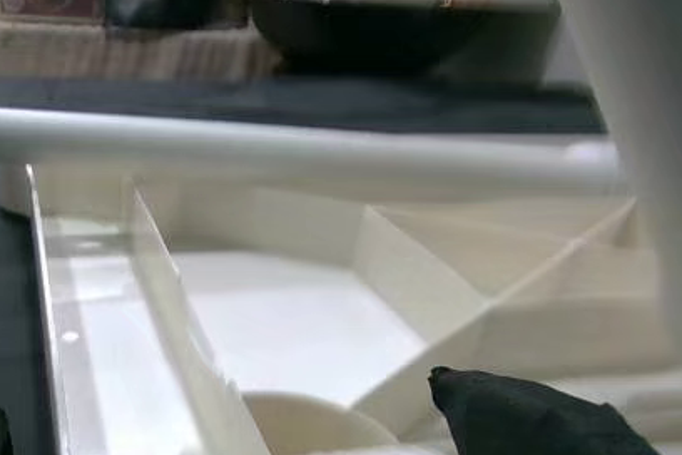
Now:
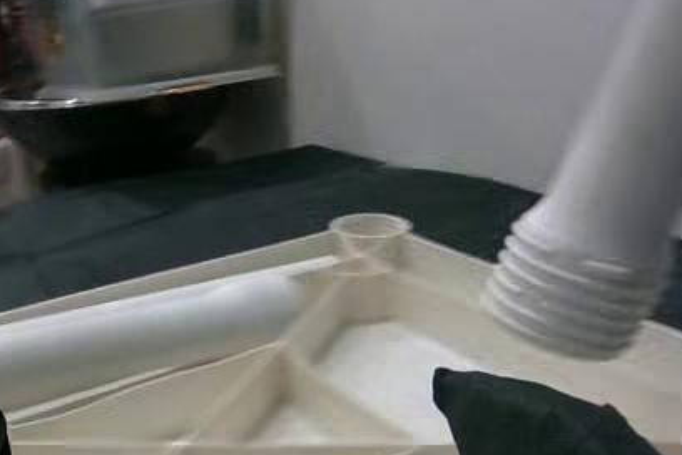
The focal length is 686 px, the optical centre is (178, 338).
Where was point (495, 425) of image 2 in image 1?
on the gripper
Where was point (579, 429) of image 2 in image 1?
on the gripper
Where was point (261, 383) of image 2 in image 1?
[617, 226]
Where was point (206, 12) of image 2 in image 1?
out of view
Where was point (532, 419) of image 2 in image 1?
on the gripper
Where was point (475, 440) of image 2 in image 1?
on the gripper
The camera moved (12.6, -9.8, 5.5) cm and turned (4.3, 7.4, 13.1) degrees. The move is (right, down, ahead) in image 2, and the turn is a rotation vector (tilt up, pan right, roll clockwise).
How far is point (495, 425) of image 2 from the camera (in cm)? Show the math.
Match in image 1: it moves with the camera, so can't triangulate
Depth ~ 9.0 cm
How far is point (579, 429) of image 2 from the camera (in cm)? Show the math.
Match in image 1: it moves with the camera, so can't triangulate
Depth ~ 7.5 cm
